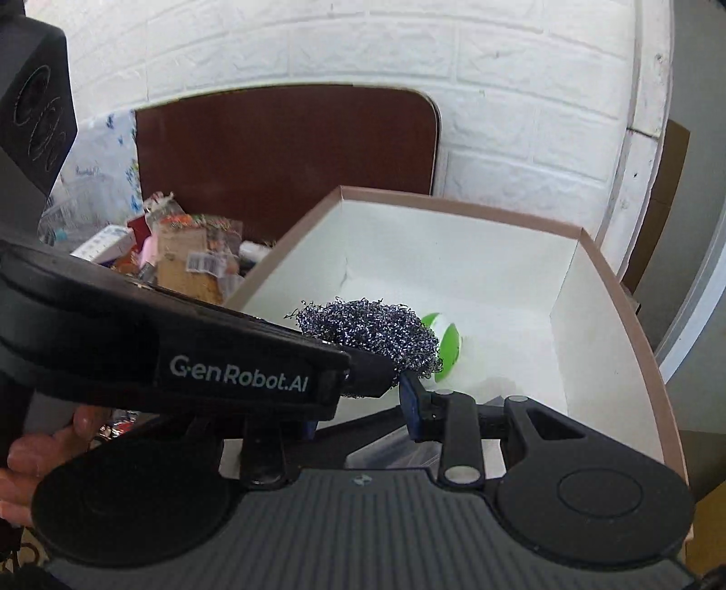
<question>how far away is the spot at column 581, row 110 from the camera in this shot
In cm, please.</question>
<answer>25.7</answer>
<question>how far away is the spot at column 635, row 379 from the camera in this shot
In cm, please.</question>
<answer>15.9</answer>
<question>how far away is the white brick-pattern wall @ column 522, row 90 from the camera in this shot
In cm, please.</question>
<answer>27.2</answer>
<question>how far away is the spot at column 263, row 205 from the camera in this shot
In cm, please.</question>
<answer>40.5</answer>
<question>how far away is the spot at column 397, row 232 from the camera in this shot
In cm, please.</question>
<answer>34.3</answer>
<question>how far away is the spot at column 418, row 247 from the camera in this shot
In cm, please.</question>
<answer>34.8</answer>
